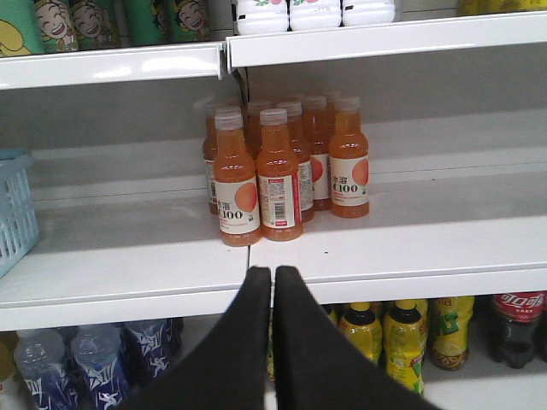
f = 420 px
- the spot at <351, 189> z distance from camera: 68.7 centimetres
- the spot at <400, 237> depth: 62.8 centimetres
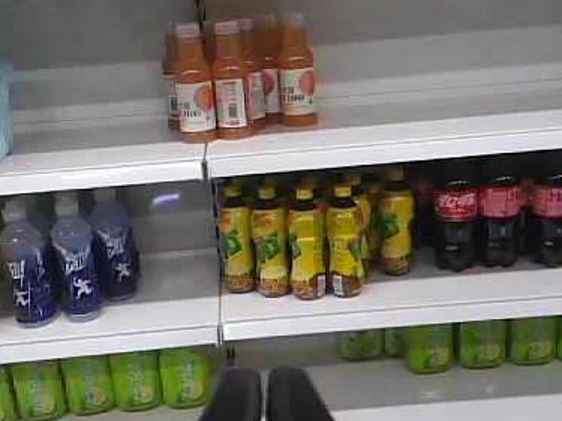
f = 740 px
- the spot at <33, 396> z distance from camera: 144.9 centimetres
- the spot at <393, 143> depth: 106.9 centimetres
